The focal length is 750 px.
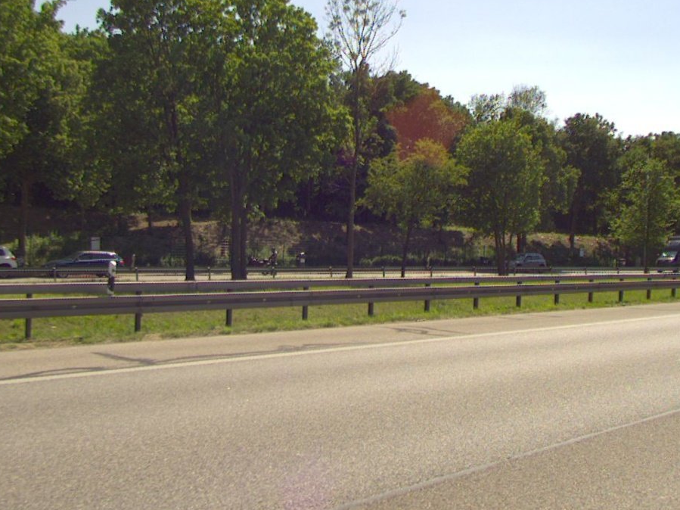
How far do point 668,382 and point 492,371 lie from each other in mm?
2034

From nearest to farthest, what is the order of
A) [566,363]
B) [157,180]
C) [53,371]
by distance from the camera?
[53,371]
[566,363]
[157,180]

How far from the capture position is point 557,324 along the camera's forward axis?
1630 centimetres

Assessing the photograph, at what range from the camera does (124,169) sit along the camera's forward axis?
27.8 meters

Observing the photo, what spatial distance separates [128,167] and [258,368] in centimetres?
2065

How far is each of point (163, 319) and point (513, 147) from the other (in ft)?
89.6

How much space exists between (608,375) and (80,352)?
23.9 ft

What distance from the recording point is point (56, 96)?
42.7 metres

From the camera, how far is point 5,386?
8.04 m

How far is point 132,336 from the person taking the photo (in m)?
12.6

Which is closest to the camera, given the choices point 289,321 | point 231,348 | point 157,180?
point 231,348

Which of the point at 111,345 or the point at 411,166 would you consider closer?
the point at 111,345

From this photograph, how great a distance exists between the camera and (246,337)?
1311 centimetres

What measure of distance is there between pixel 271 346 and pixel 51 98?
117ft

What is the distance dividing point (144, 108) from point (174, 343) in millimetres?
20792

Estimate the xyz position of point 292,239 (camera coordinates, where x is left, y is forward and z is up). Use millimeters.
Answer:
(4404, 68406, 1343)

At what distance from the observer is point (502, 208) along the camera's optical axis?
131 ft

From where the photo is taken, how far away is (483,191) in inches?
1601

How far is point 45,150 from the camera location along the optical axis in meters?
42.6

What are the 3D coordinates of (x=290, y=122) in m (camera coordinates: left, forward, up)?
(1.84, 27.49, 4.65)

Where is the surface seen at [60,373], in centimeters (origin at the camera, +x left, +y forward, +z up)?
(339, 897, -138)

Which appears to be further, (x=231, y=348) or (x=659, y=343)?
(x=659, y=343)

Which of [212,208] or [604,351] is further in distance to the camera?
[212,208]
